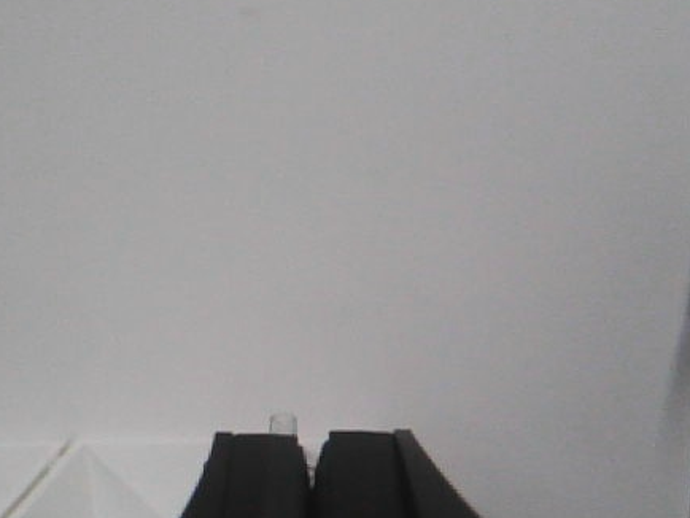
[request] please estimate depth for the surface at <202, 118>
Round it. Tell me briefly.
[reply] The z-distance from the camera to the surface at <202, 118> is 28 inches.
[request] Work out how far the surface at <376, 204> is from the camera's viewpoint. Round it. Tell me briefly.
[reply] Seen from the camera, the surface at <376, 204> lies at a depth of 29 inches.
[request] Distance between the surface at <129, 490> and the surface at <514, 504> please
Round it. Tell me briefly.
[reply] The surface at <514, 504> lies at a distance from the surface at <129, 490> of about 15 inches.
